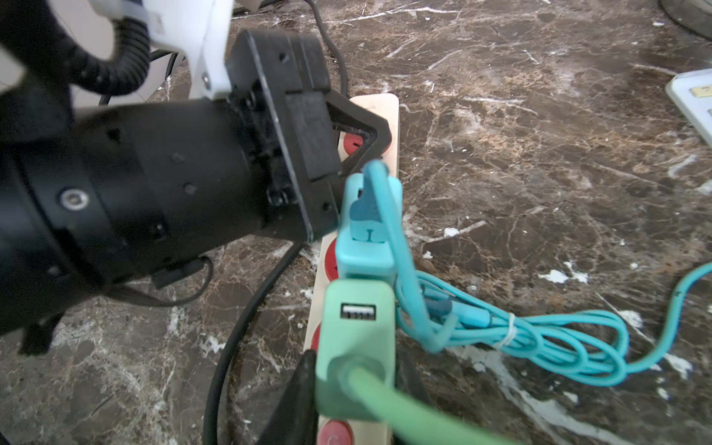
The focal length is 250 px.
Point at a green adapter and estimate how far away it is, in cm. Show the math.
Pixel: (357, 337)
Opposite edges: (318, 347), (394, 351)
Span in the image = sqrt((394 - 318)^2 + (351 - 347)^2) = 76 px
Actual span ≈ 2.4 cm
Distance from the camera = focal length * actual span / span in the image = 250 * 2.4 / 76 = 7.9 cm
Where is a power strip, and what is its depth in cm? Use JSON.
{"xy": [384, 105], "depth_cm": 20.1}
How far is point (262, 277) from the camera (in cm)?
18.8
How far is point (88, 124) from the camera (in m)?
0.074
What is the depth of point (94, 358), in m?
0.189
